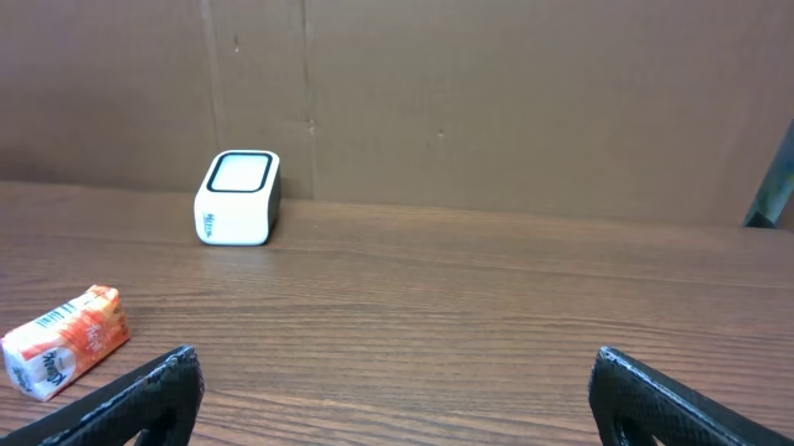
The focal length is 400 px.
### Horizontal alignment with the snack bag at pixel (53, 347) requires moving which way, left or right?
left

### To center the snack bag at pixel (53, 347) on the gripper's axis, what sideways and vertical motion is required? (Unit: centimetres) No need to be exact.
left: 25 centimeters / down: 13 centimeters

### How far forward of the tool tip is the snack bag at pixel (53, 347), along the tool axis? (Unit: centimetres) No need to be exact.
about 15 centimeters

